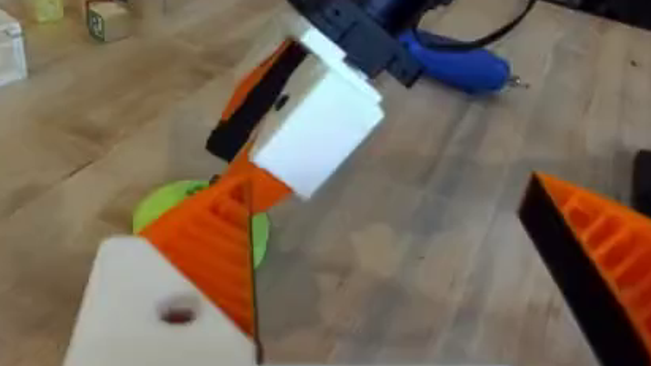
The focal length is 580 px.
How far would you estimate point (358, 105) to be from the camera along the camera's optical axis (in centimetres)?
27.7

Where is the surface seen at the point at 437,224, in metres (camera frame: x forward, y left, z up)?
(0.447, -0.083, -0.031)

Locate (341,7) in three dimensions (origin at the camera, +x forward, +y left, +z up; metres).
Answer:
(0.263, -0.007, 0.080)

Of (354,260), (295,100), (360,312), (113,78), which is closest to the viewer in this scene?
(295,100)

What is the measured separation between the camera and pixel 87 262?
35.0cm

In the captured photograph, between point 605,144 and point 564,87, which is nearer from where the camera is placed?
point 605,144

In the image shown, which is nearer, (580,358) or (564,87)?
(580,358)

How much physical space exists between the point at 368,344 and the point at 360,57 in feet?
0.562

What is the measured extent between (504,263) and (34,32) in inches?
19.49

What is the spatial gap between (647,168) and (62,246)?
0.493m

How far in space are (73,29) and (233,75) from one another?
18.5cm

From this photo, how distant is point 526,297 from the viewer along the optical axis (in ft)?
1.331

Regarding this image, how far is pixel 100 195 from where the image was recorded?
398mm

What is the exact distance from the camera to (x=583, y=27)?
33.36 inches

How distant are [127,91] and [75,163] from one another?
116 mm

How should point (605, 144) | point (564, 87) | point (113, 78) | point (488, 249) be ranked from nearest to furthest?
point (488, 249) < point (113, 78) < point (605, 144) < point (564, 87)

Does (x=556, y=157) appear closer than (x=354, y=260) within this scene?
No

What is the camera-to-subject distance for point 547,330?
386mm

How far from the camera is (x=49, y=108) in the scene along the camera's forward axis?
0.468 m

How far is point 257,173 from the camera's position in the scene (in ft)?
0.924

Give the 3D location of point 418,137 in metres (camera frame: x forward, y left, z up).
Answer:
(0.541, -0.084, 0.042)

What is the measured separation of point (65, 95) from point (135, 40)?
0.130 meters

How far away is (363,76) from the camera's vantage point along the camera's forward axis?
27.8cm
